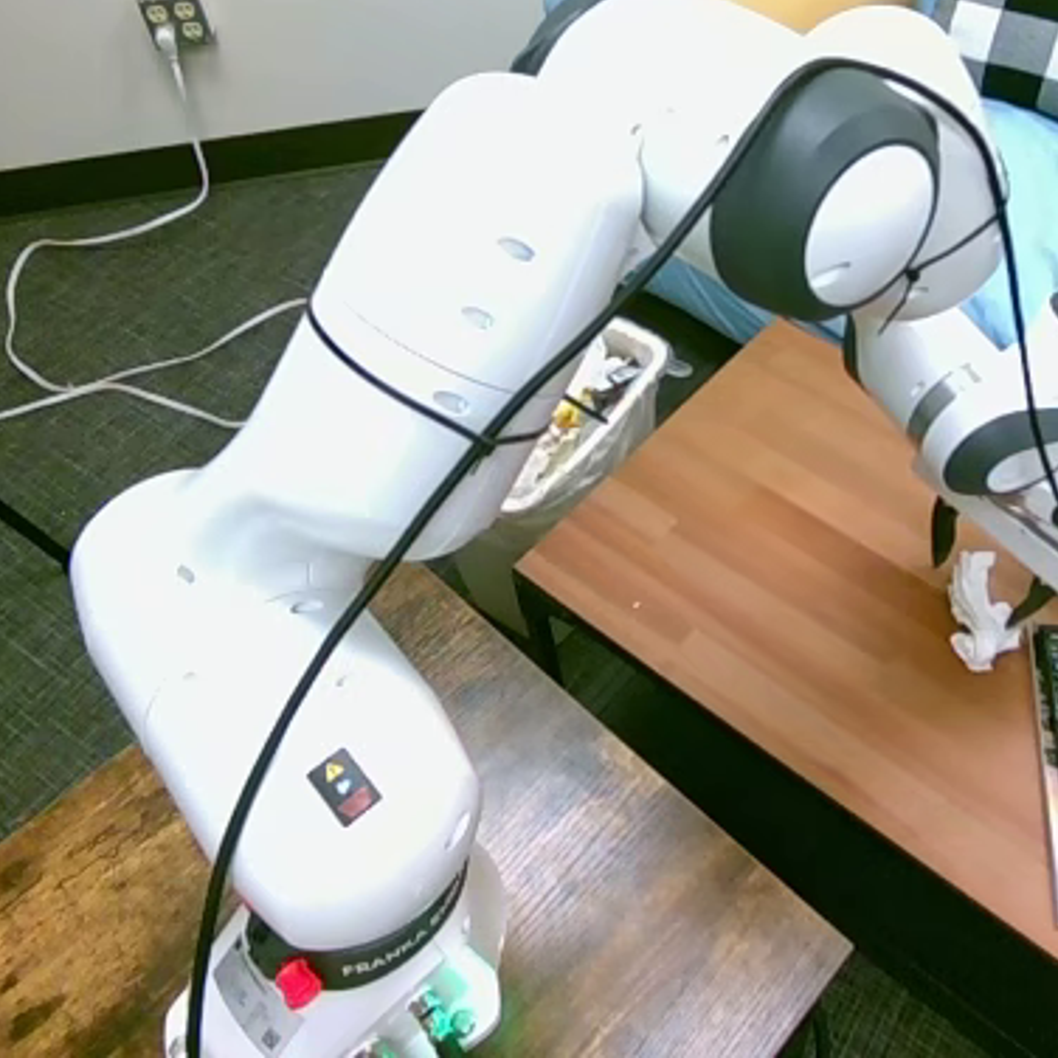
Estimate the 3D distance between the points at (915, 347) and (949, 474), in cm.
9.5
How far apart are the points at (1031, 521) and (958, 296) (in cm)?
36.9
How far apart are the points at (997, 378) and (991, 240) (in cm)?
20.8
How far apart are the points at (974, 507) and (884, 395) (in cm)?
19.6
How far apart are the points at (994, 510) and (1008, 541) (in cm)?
2.9
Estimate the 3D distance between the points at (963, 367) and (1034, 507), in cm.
15.9
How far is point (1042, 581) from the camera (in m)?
0.932
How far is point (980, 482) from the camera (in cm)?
77.2
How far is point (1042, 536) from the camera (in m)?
0.904
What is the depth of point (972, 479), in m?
0.771
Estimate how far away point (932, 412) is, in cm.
77.9
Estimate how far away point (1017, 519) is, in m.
0.917
